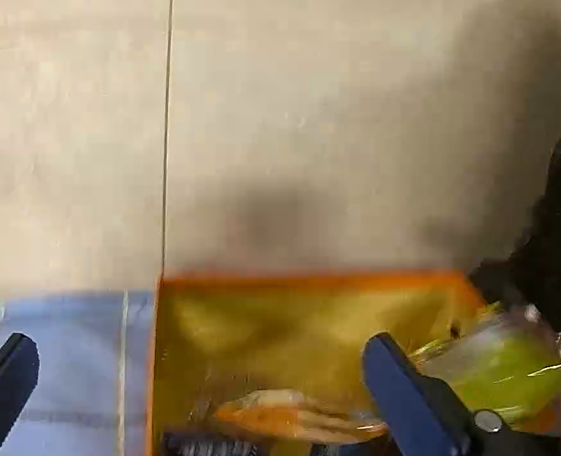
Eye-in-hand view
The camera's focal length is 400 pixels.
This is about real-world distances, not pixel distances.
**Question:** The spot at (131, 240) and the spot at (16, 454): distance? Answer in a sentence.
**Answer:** A string stretched from the spot at (131, 240) to the spot at (16, 454) would measure 26.2 centimetres.

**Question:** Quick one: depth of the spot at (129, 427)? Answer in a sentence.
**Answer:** The range from the camera to the spot at (129, 427) is 31.5 centimetres.

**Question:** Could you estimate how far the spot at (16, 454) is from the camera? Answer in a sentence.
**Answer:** The spot at (16, 454) lies at roughly 25.6 centimetres from the camera.

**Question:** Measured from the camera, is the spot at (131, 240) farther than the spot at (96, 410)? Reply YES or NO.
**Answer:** YES

